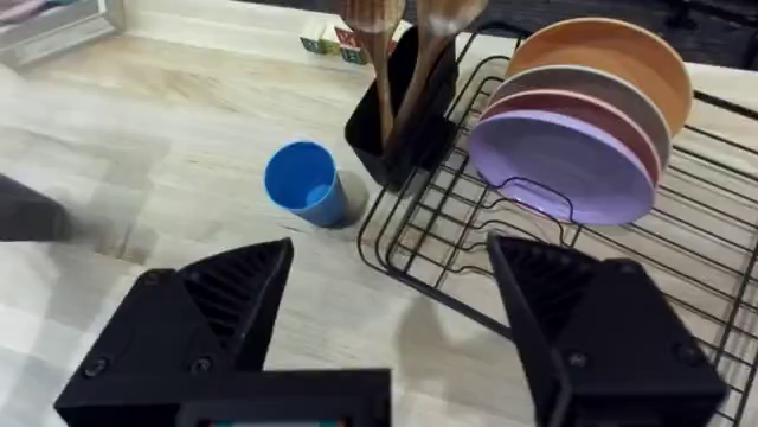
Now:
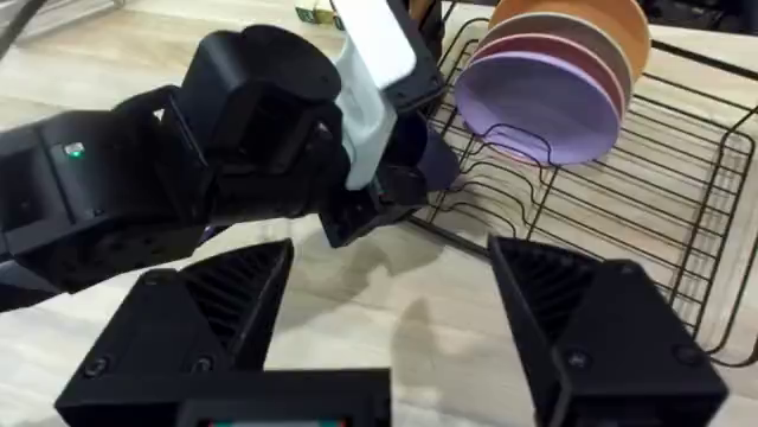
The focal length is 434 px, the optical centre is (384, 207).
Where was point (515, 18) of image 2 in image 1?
[534, 70]
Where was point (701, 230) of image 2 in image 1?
[743, 305]
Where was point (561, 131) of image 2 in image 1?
[587, 190]
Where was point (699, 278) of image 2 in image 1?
[740, 362]
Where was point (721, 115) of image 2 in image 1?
out of view
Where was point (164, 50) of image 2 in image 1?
[163, 79]
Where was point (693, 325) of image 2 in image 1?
[732, 419]
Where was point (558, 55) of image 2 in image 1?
[584, 118]
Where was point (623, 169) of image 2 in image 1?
[655, 229]
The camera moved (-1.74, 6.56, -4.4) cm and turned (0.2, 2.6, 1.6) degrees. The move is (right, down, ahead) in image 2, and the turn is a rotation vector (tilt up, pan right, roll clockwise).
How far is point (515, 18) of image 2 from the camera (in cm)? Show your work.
Same point in image 1: (534, 70)
Lens distortion: small
Corrected for the turn = (534, 70) rotated by (-0.2, -2.6, -1.6) degrees = (508, 70)
Parallax in y = 70 - 18 = 52 px
Pixels from centre = 70 - 207 = -137 px
Depth = (focal length * move down - pixels from centre * move ahead) / parallax = (434 * 6.56 - (-137) * (-4.4)) / 52 = (2847.04 - 602.8) / 52 = 2244.24 / 52 = 43.2 cm
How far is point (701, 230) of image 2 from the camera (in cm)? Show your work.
Same point in image 1: (743, 305)
Lens distortion: small
Corrected for the turn = (743, 305) rotated by (-0.2, -2.6, -1.6) degrees = (714, 294)
Parallax in y = 294 - 230 = 64 px
Pixels from centre = 294 - 207 = 87 px
Depth = (focal length * move down - pixels from centre * move ahead) / parallax = (434 * 6.56 - 87 * (-4.4)) / 64 = (2847.04 - (-382.8)) / 64 = 3229.84 / 64 = 50.5 cm
